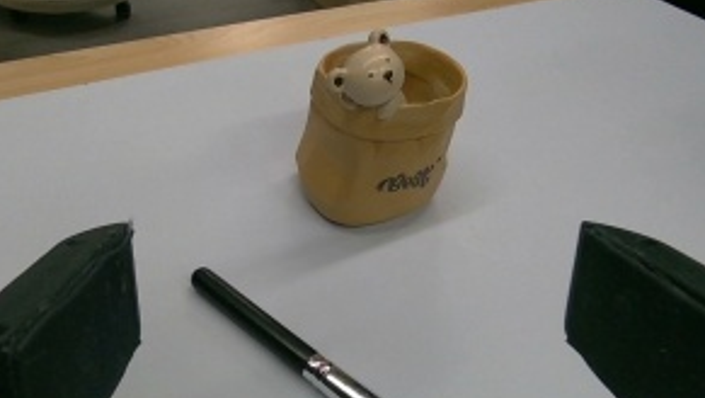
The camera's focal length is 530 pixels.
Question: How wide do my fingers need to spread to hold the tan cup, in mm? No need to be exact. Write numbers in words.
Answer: Seventy-five millimetres.

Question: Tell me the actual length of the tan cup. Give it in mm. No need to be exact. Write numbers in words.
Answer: One hundred seven millimetres.

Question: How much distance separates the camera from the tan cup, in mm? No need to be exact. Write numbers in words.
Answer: Two hundred fifty-three millimetres.

